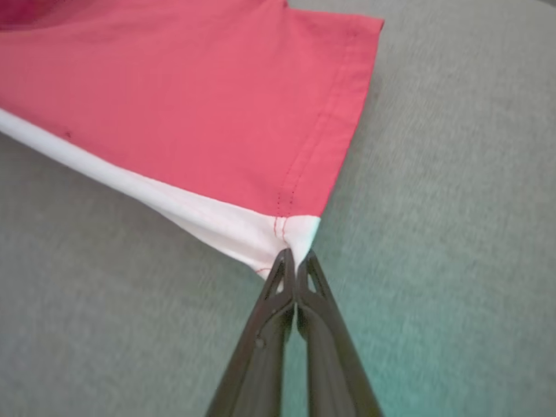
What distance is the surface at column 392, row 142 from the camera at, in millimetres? approx. 180 mm
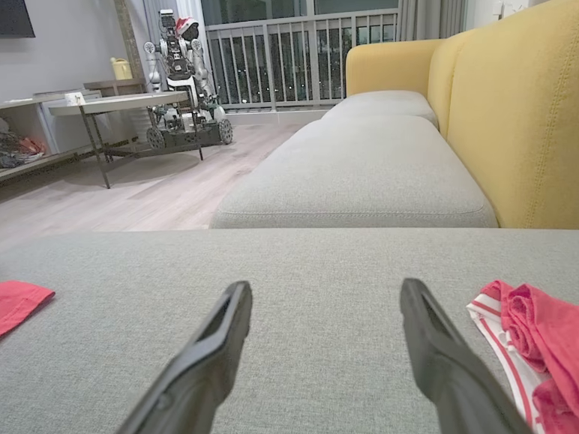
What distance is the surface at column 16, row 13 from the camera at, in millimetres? approx. 2553 mm
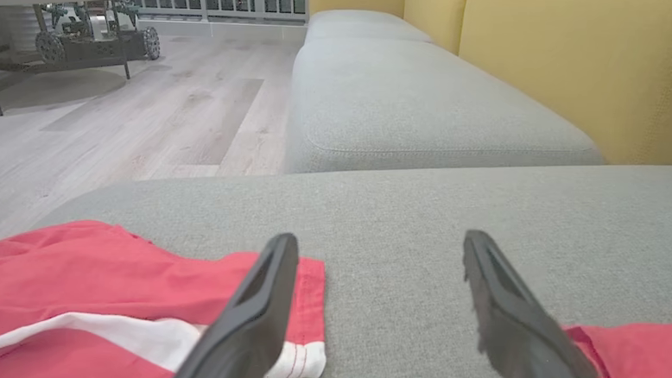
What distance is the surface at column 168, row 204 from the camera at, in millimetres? approx. 434 mm
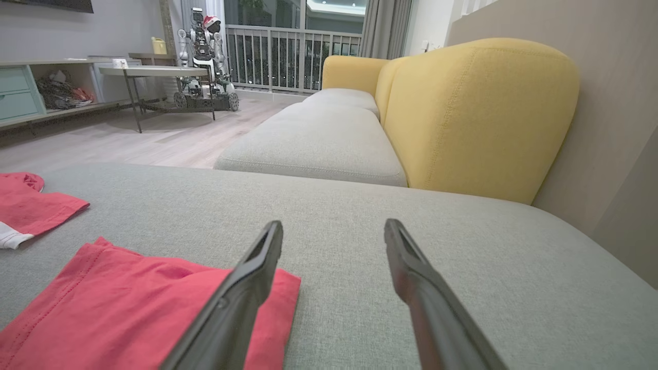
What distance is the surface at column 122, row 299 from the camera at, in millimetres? approx. 197 mm
